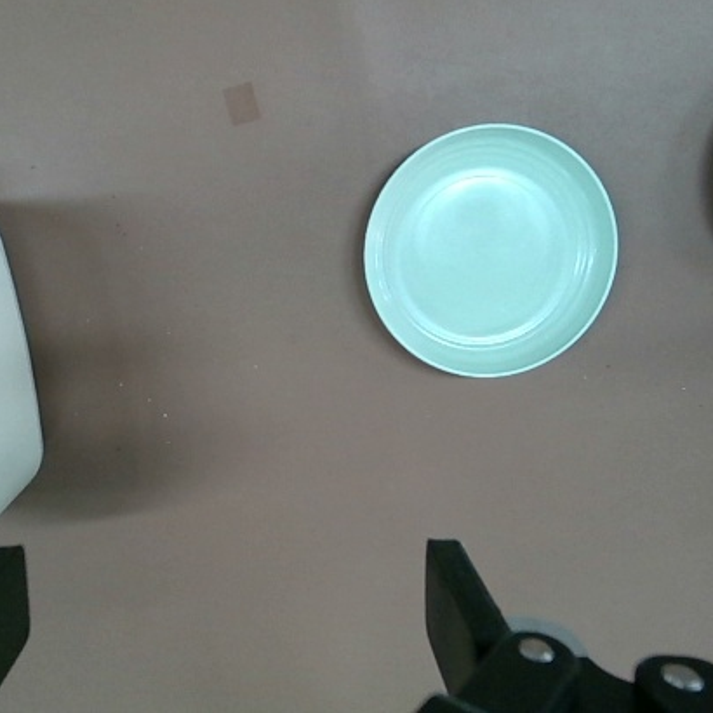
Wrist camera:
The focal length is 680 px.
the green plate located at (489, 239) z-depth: 54.4 cm
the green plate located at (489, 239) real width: 19.9 cm
